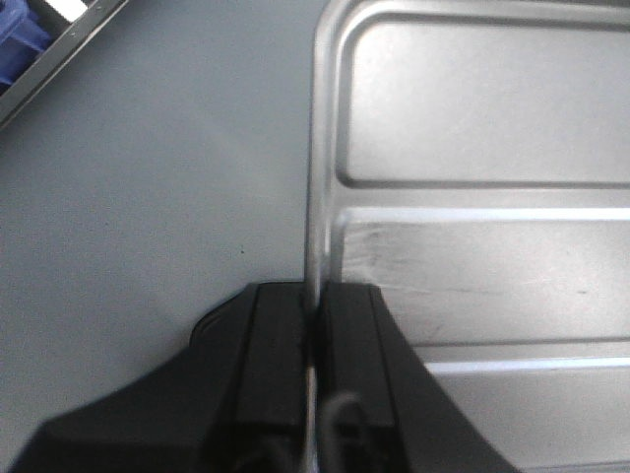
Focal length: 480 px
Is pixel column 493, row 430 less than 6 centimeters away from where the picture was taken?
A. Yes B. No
B.
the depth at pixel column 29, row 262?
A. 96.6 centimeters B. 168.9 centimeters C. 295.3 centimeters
A.
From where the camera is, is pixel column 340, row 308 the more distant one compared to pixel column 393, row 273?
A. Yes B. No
B.
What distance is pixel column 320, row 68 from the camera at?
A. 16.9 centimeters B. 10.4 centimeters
B.
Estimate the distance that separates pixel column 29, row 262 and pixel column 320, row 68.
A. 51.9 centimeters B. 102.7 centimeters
B.
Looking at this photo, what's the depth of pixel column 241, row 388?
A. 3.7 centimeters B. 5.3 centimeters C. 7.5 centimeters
C.
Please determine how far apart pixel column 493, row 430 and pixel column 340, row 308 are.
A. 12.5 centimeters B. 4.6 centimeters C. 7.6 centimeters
C.
